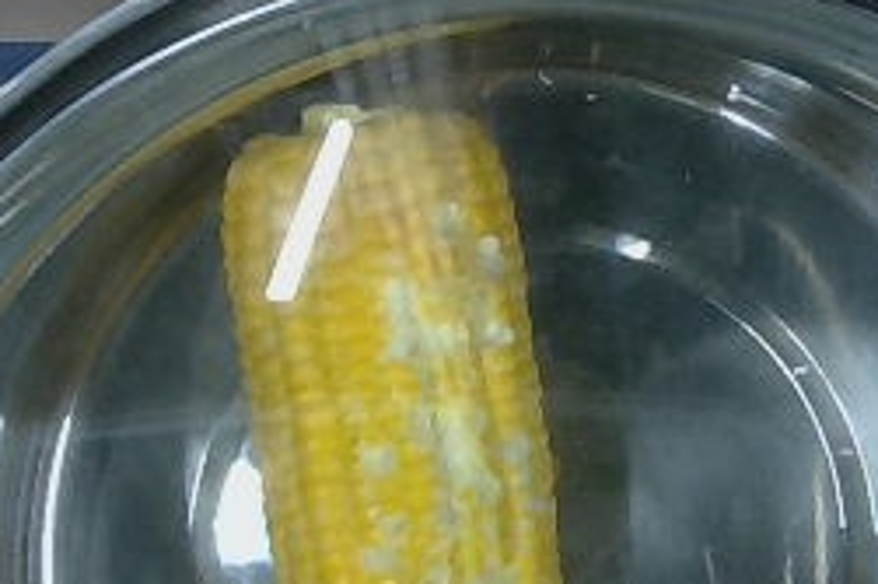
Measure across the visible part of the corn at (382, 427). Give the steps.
True size ≈ 4.8 cm
Endpoints: (258, 448), (541, 401)
Size in the image = sqrt((541 - 258)^2 + (448 - 401)^2) = 287 px
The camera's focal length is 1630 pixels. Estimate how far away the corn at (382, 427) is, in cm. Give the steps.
Depth = focal length * true size / size in the image = 1630 * 4.8 / 287 = 27.3 cm
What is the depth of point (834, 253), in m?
0.303
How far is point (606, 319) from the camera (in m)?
0.322
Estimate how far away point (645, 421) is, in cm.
32.3
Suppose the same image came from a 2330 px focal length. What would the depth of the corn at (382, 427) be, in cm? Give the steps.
Depth = focal length * true size / size in the image = 2330 * 4.8 / 287 = 39.0 cm
